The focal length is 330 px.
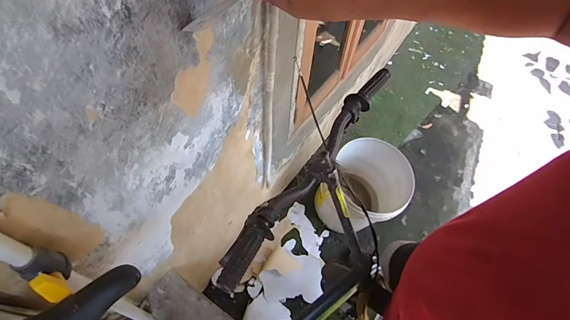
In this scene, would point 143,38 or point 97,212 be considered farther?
point 97,212

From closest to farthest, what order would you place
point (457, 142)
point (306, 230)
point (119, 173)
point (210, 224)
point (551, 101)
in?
1. point (119, 173)
2. point (210, 224)
3. point (306, 230)
4. point (457, 142)
5. point (551, 101)

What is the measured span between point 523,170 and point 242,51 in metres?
1.918

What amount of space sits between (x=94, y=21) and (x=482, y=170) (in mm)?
1983

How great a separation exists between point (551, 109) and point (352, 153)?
1.596 m

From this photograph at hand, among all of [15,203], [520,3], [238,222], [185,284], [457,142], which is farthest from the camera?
[457,142]

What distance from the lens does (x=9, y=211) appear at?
1.269ft

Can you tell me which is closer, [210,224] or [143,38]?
[143,38]

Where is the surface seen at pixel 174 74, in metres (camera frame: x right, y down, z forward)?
(-0.171, -0.131, 0.501)

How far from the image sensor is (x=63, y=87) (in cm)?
36.7

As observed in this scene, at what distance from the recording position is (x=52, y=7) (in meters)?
0.312

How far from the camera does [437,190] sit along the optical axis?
1749mm

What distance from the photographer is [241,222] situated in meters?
1.200

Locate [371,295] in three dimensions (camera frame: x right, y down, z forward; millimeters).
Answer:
(222, 347, 853)

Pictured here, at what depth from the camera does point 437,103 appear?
2032 millimetres

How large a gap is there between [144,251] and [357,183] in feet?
3.587

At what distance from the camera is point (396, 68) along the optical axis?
2035mm

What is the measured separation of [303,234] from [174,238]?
2.489 ft

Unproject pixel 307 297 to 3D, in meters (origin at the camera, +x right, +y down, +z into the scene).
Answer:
(0.092, 0.574, 1.379)

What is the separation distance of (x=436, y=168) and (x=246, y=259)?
1.614 m

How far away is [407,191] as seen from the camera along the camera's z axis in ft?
4.233

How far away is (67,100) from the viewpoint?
379 millimetres
